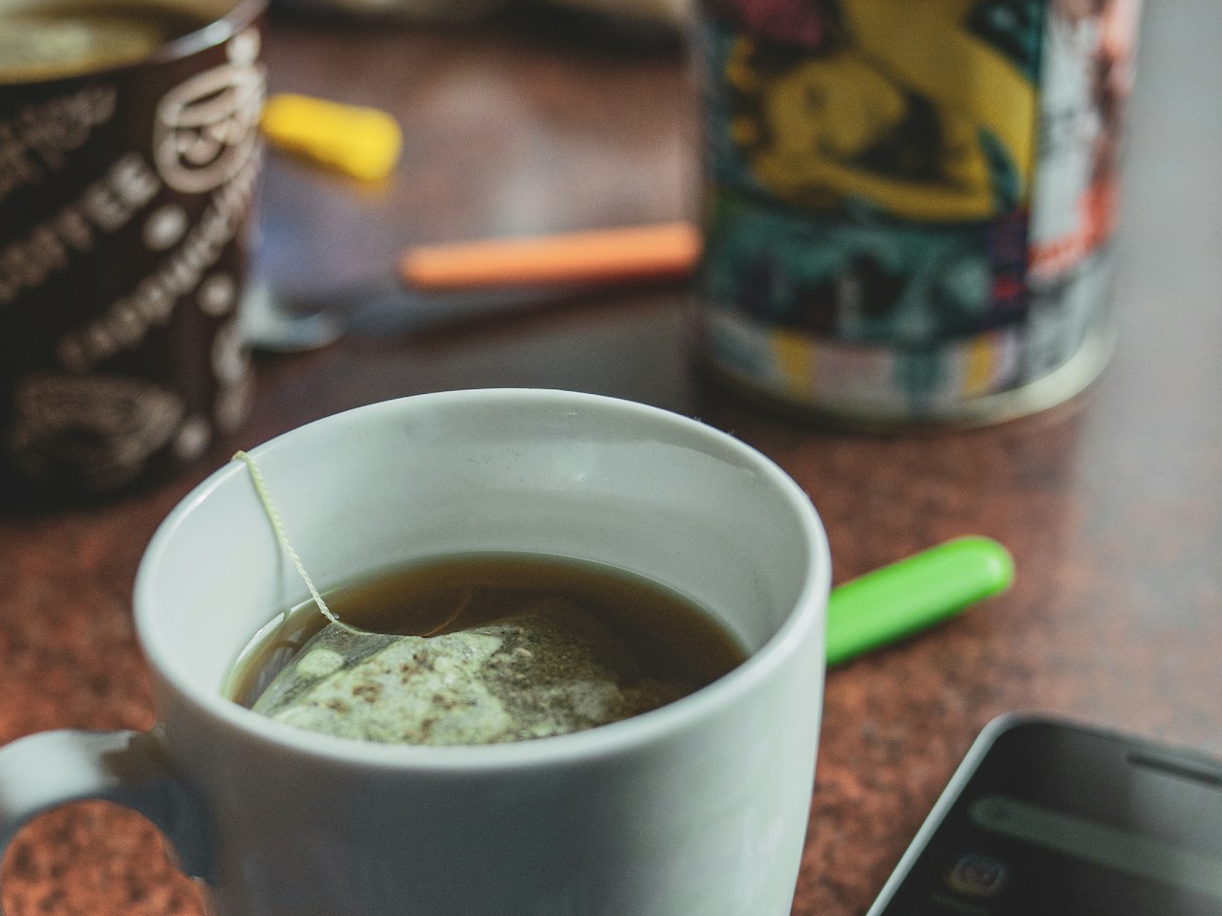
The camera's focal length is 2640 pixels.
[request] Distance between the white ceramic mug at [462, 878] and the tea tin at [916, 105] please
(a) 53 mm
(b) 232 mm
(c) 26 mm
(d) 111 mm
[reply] b
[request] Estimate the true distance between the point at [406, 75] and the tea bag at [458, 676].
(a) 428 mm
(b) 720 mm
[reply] a
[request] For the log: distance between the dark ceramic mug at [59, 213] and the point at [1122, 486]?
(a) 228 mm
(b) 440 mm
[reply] a
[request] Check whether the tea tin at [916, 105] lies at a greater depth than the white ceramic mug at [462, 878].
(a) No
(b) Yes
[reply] b
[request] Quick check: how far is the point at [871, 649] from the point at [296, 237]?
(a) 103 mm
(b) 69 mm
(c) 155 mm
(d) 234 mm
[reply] d
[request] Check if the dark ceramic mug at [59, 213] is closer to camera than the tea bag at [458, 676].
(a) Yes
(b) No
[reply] b
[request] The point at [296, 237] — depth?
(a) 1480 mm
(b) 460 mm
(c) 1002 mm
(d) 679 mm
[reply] d
